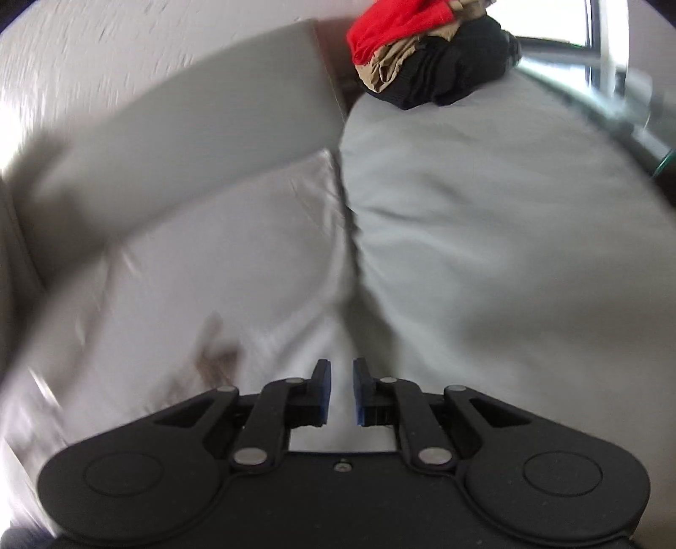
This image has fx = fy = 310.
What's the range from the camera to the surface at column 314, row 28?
Around 36.6 centimeters.

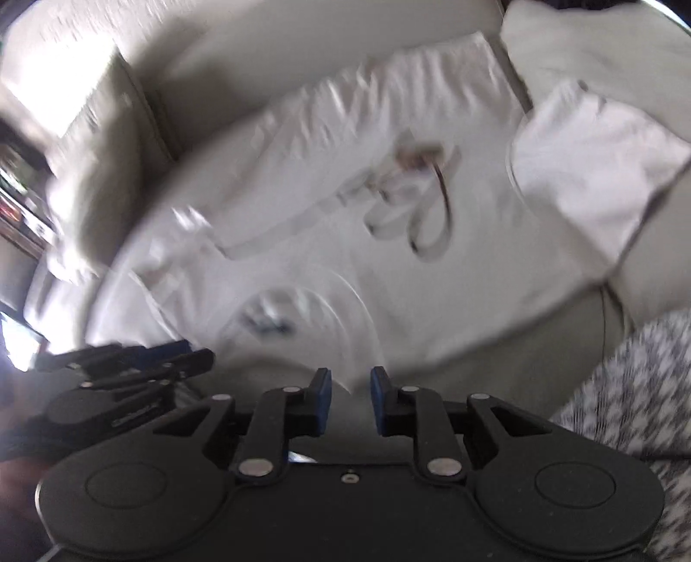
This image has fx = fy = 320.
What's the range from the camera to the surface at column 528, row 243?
Around 18.9 centimeters.

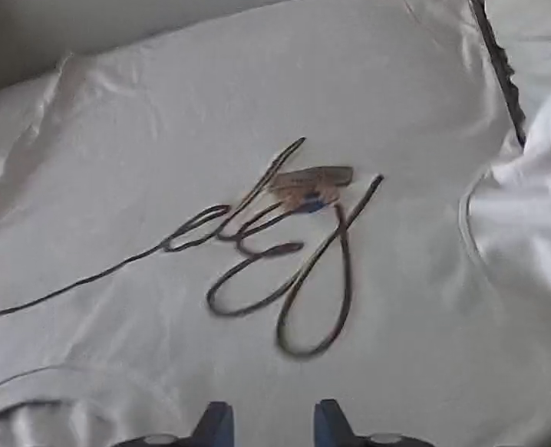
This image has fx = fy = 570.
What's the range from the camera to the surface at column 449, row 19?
Around 44.8 centimeters.

